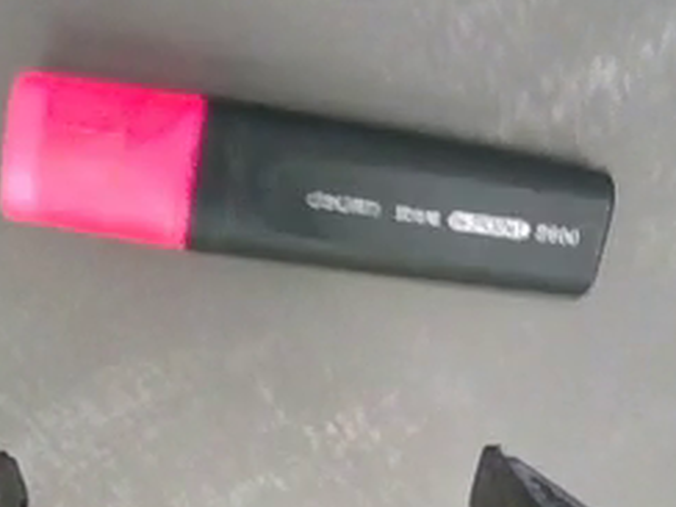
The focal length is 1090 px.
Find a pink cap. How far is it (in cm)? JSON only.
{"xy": [98, 153], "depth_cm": 18.5}
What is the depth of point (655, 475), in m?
0.217
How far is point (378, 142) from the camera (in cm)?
18.9
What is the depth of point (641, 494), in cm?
21.8
